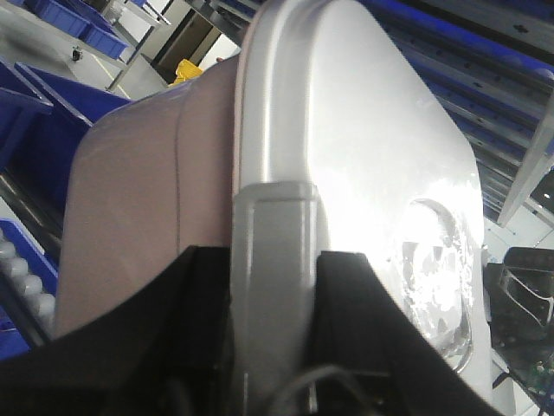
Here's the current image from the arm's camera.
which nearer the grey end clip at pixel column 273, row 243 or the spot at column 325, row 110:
The grey end clip at pixel column 273, row 243
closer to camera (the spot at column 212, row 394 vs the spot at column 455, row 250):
The spot at column 212, row 394
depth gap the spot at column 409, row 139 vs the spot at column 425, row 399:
14 centimeters
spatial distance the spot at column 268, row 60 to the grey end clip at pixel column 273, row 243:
6 centimeters
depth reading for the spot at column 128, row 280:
16 centimeters
